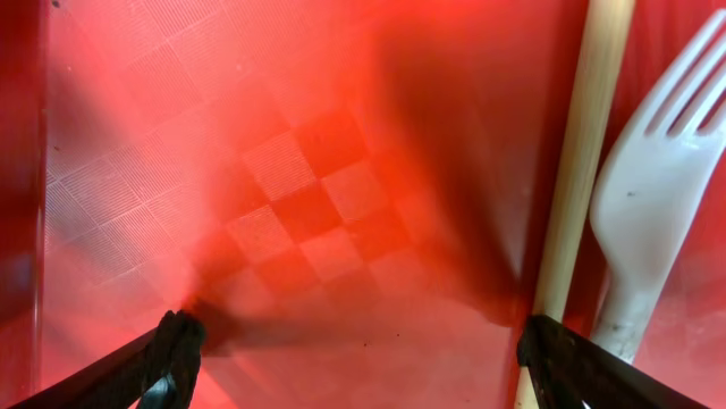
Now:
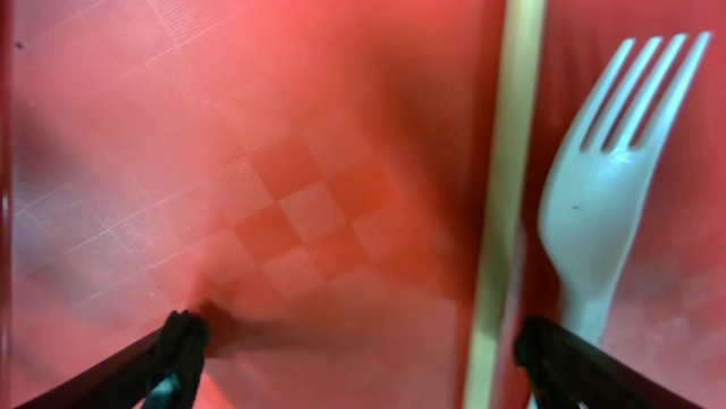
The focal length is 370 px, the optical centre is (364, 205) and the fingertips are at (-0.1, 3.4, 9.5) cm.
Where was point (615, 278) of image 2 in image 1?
[668, 269]
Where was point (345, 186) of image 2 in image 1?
[392, 165]
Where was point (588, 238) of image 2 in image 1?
[642, 226]
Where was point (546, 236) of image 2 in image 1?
[599, 223]
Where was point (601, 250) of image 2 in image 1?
[655, 239]
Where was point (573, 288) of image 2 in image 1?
[623, 277]
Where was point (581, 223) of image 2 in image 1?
[635, 210]
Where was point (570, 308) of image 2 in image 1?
[618, 298]
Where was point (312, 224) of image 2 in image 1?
[354, 204]
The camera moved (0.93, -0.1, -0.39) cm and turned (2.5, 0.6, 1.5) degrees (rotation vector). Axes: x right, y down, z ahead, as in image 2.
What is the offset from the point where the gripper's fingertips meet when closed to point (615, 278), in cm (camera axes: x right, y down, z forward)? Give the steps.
Match in image 1: (668, 269)
Lens distortion: small
Without the rotation = (668, 269) rotated by (-2.5, -0.6, -1.5) degrees = (666, 277)
Shift in x = 666 − 615 = 51 px
Pixels from centre = 666 − 364 = 302 px
Depth = (focal length × move right − pixels from centre × move ahead) / shift = (370 × 0.93 − 302 × (-0.39)) / 51 = (344.1 − (-117.78)) / 51 = 461.88 / 51 = 9.1 cm
Right of the camera = (x − centre x) × depth / focal length = (615 − 364) × 9.1 / 370 = 6.2 cm
Down from the camera = (y − centre y) × depth / focal length = (278 − 205) × 9.1 / 370 = 1.8 cm
From the fingertips = (right, down, depth) − fingertips = (6.2, 1.8, 9.1) − (-0.1, 3.4, 9.5) = (6.3, -1.6, -0.4) cm
Between the fingers? no
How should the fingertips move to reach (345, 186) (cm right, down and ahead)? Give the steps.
Match in image 1: (392, 165)
Lens distortion: small
Without the rotation = (392, 165) rotated by (-2.5, -0.6, -1.5) degrees = (387, 181)
Shift in x = 387 − 345 = 42 px
Pixels from centre = 387 − 364 = 23 px
Depth = (focal length × move right − pixels from centre × move ahead) / shift = (370 × 0.93 − 23 × (-0.39)) / 42 = (344.1 − (-8.97)) / 42 = 353.07 / 42 = 8.4 cm
Right of the camera = (x − centre x) × depth / focal length = (345 − 364) × 8.4 / 370 = -0.4 cm
Down from the camera = (y − centre y) × depth / focal length = (186 − 205) × 8.4 / 370 = -0.4 cm
From the fingertips = (right, down, depth) − fingertips = (-0.4, -0.4, 8.4) − (-0.1, 3.4, 9.5) = (-0.3, -3.8, -1.1) cm
Between the fingers? no
